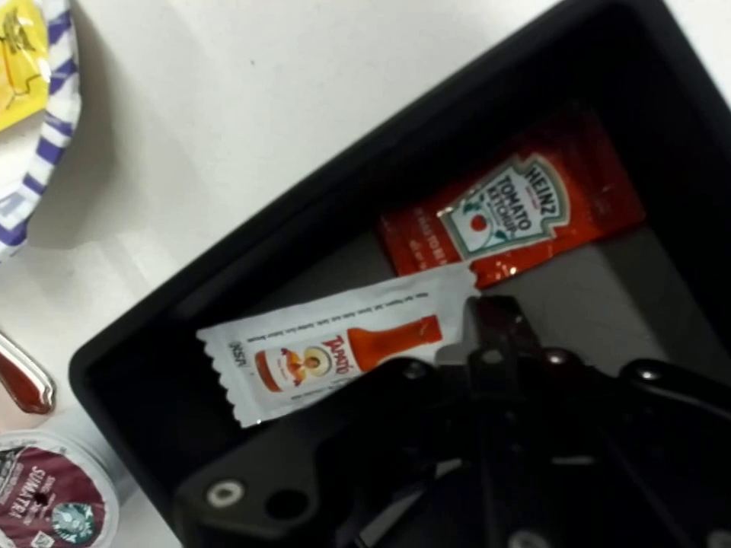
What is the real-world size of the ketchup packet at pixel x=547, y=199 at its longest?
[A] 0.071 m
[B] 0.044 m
A

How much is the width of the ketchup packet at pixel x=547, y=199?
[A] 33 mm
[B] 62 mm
A

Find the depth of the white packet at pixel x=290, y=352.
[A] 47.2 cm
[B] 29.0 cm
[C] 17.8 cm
C

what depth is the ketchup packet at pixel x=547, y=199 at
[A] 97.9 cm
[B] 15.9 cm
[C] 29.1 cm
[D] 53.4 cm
B

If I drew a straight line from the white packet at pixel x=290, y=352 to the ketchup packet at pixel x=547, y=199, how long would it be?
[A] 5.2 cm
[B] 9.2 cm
B

